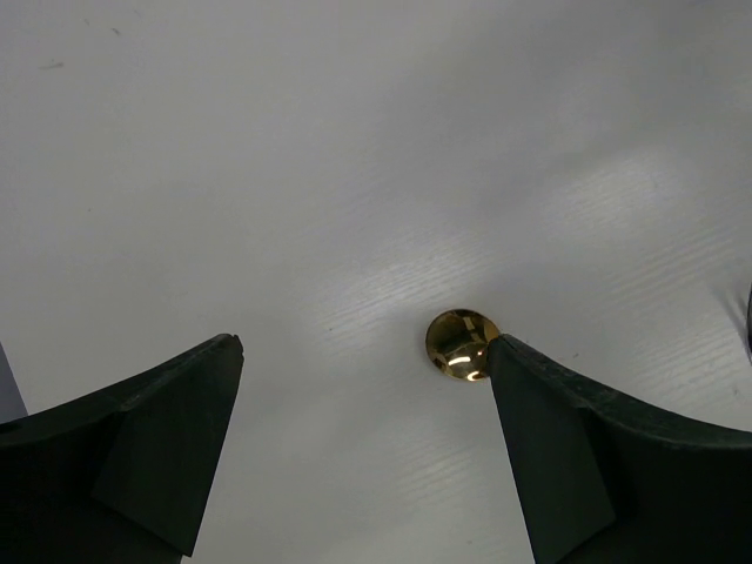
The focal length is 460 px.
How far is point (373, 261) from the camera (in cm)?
27.9
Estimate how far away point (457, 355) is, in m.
0.243
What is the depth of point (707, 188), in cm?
24.2
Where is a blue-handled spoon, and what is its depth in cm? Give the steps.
Pixel: (461, 344)
Edges: (450, 376), (469, 311)
Span in pixels = √((469 - 450)² + (376 - 311)²) = 68 px
Actual span ≈ 3.7 cm
Depth = focal length · actual span / span in pixels = 460 · 3.7 / 68 = 25.0 cm
